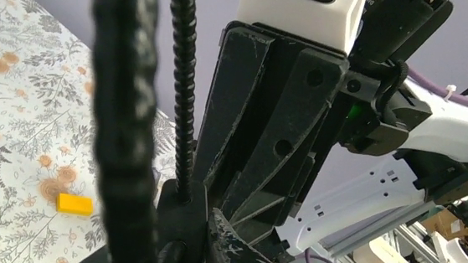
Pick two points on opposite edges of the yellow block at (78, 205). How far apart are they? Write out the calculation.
Physical span ~ 5.1 cm
Opposite edges: (57, 202), (92, 207)
Span in pixels = sqrt((92 - 57)**2 + (207 - 202)**2) = 35 px
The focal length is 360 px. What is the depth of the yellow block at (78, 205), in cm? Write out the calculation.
Distance = focal length * physical span / span in pixels = 360 * 5.1 / 35 = 52.5 cm
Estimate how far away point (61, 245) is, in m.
0.49
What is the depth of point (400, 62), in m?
0.24
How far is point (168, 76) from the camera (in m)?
0.83
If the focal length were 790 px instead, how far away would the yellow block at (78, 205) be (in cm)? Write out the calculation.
Distance = focal length * physical span / span in pixels = 790 * 5.1 / 35 = 115.1 cm
